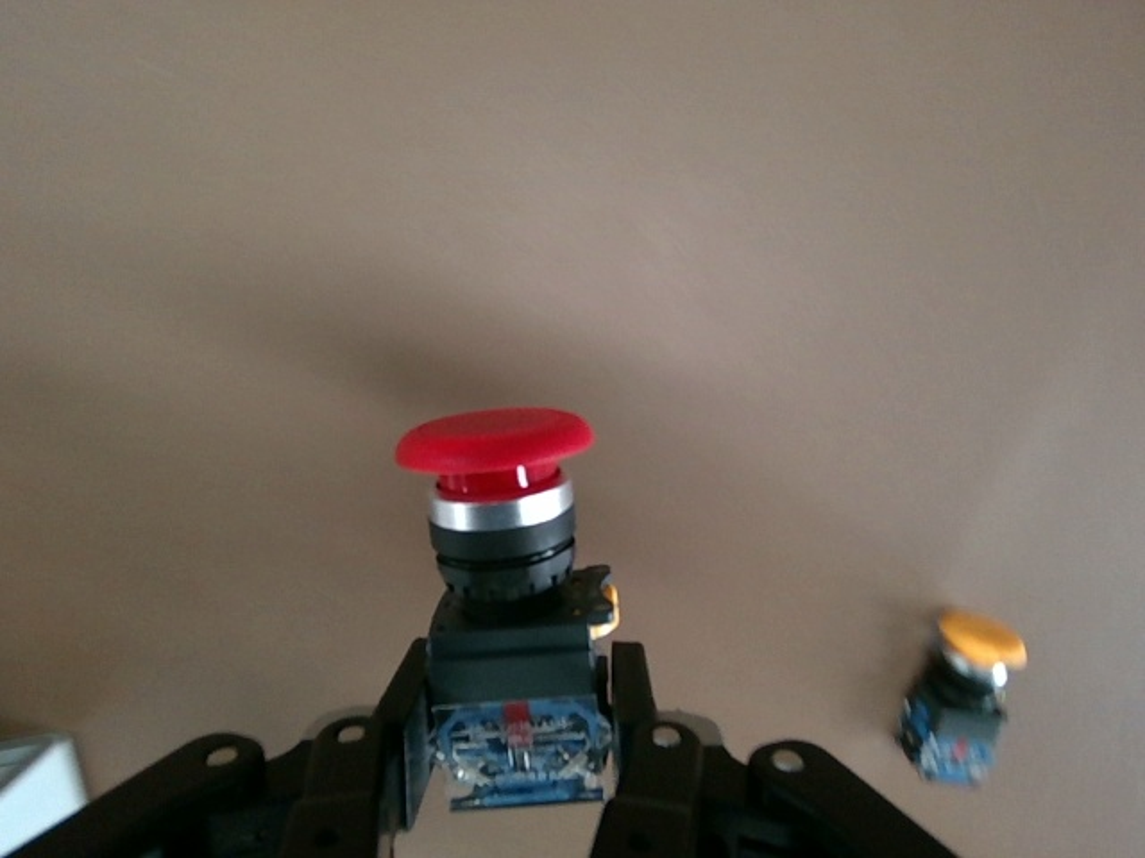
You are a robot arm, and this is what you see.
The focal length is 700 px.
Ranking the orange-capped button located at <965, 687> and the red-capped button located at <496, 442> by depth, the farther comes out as the orange-capped button.
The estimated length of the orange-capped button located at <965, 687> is 8.7 centimetres.
